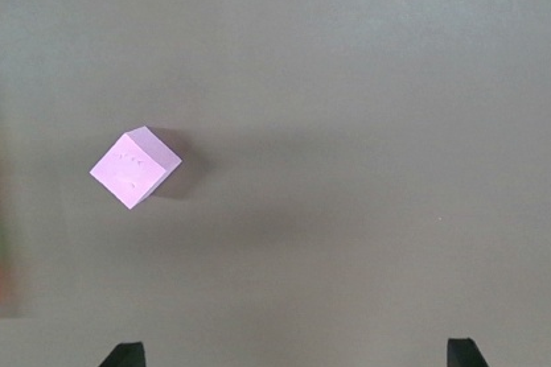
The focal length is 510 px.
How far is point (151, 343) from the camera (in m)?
0.662
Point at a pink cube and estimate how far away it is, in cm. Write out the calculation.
Location: (138, 164)
Edges: (112, 191), (159, 140)
Apparent size = √((159 − 112)² + (191 − 140)²) = 69 px
Actual size ≈ 7.7 cm
Distance from the camera = focal length × actual size / apparent size = 510 × 7.7 / 69 = 56.9 cm
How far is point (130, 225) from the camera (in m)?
0.628
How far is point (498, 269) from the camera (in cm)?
63.0
